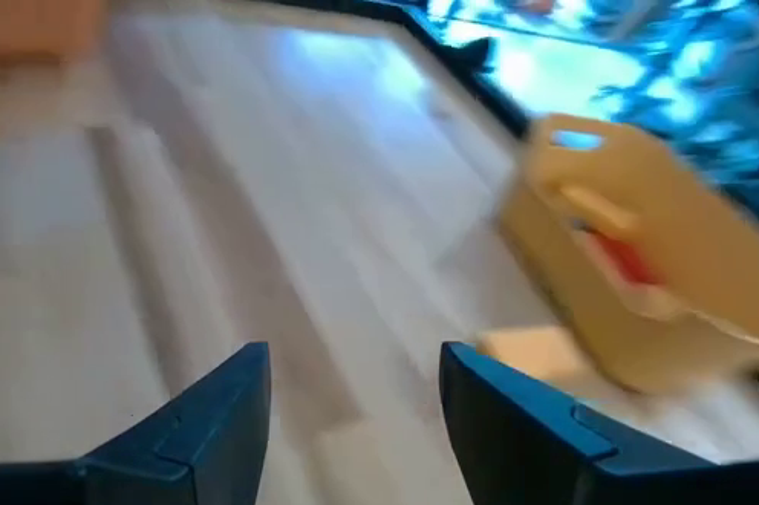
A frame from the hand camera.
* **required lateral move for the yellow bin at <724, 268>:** Right.
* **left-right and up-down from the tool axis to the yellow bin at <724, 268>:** Right: 28.5 centimetres and down: 6.3 centimetres.
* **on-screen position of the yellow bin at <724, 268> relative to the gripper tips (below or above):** Above.
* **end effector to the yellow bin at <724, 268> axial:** 24.1 centimetres.
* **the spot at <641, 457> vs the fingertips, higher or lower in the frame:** Lower.
